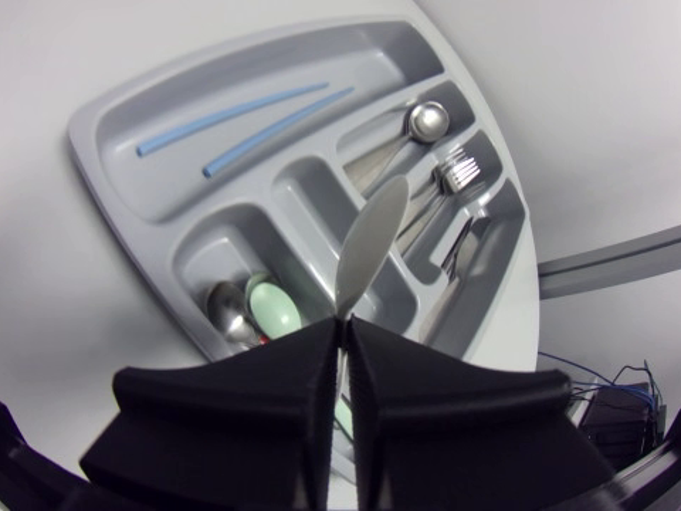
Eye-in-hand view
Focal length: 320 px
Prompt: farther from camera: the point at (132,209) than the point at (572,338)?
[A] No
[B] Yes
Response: A

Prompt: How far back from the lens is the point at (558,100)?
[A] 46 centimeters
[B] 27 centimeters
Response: A

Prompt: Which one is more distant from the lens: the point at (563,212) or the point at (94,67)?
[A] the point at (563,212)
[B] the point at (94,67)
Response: A

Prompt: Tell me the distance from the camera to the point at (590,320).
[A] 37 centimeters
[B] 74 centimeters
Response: B

